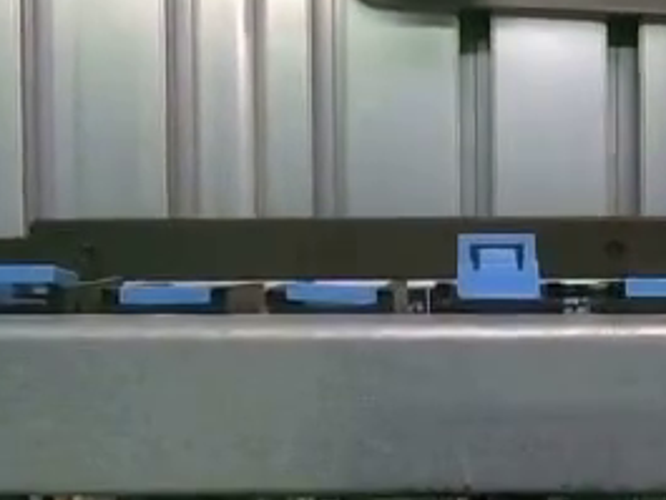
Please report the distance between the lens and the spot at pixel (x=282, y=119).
approx. 27.1 cm
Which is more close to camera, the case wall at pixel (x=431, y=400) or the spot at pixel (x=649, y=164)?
the case wall at pixel (x=431, y=400)
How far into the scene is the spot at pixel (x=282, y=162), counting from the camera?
approx. 27.1 cm
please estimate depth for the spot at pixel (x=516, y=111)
approx. 26.3 cm
